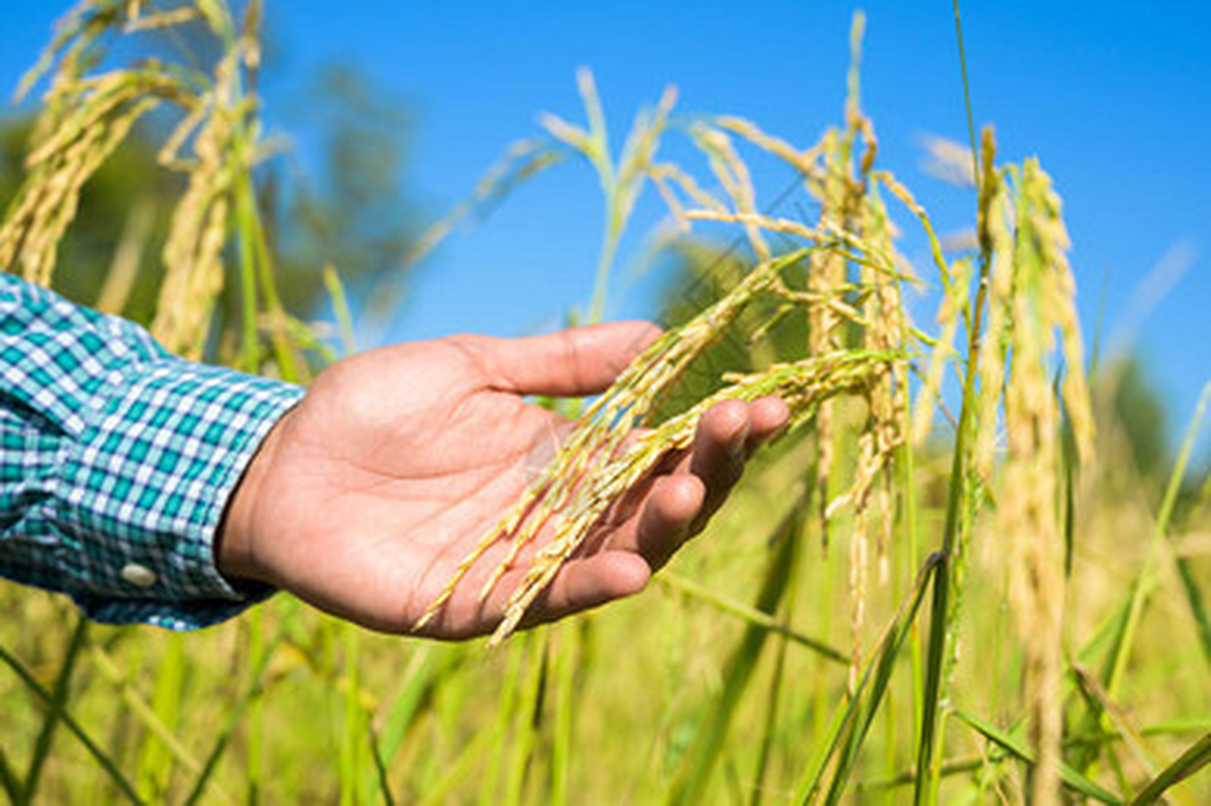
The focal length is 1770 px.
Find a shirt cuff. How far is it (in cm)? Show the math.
Pixel: (163, 493)
Opposite edges: (119, 620), (203, 365)
Size in the image = sqrt((203 - 119)^2 + (620 - 365)^2) = 268 px
True size: about 9.2 cm
Depth = focal length * true size / size in the image = 1770 * 9.2 / 268 = 60.8 cm
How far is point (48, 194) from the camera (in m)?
0.63
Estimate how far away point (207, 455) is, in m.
0.59
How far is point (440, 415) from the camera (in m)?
0.57
